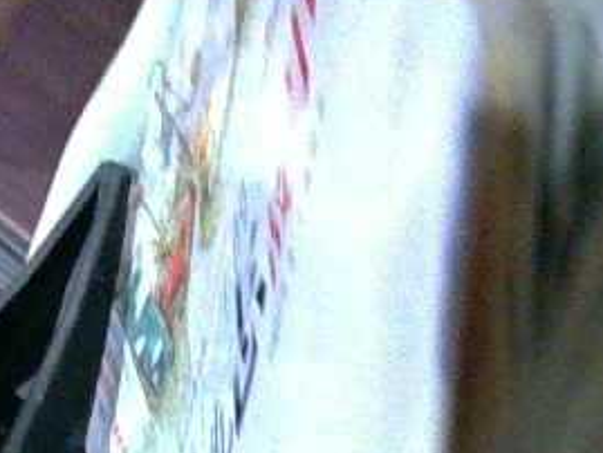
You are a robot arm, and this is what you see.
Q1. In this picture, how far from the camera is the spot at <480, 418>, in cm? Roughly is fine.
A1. Close to 8 centimetres.

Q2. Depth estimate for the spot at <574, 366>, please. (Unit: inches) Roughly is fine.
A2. Depth: 3 inches.

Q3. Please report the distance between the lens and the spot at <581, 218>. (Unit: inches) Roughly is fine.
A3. 3 inches or so.

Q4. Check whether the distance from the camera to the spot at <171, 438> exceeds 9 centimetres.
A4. yes

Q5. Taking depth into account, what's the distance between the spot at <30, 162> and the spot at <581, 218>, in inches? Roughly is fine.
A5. Looks like 32 inches.

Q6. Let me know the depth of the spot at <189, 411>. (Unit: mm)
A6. The spot at <189, 411> sits about 132 millimetres away.

